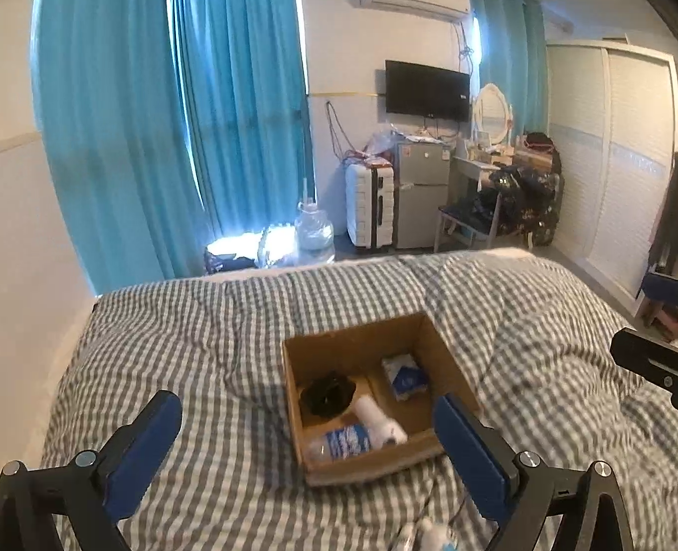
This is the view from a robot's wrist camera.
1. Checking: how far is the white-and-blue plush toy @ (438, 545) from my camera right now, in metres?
0.216
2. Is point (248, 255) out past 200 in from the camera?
no
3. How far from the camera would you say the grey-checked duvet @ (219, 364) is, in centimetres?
49.2
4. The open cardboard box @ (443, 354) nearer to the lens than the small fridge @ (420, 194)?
yes
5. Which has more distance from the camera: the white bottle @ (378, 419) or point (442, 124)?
point (442, 124)
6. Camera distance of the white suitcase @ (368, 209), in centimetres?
204.7
